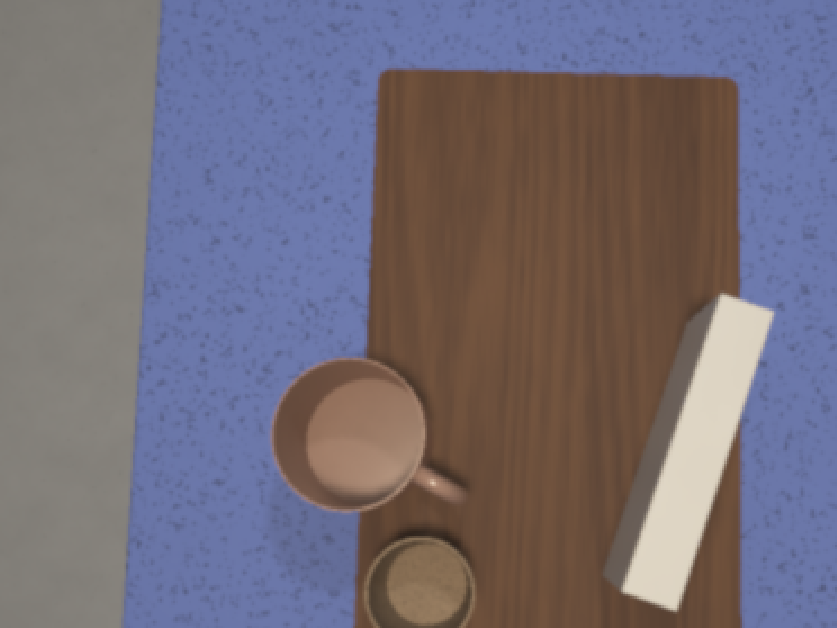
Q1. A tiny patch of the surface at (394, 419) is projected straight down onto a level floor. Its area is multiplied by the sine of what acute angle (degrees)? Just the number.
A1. 90

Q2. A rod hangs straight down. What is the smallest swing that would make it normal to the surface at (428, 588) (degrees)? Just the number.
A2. 0

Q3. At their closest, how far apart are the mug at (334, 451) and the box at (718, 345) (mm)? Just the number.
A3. 89

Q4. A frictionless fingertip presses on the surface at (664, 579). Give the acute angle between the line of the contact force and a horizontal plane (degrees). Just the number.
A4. 90

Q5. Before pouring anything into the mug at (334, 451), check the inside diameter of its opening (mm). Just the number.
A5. 78

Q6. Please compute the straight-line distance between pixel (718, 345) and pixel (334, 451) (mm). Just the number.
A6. 239

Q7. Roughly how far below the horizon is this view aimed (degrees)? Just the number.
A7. 80

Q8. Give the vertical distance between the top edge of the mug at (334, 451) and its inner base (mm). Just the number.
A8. 87

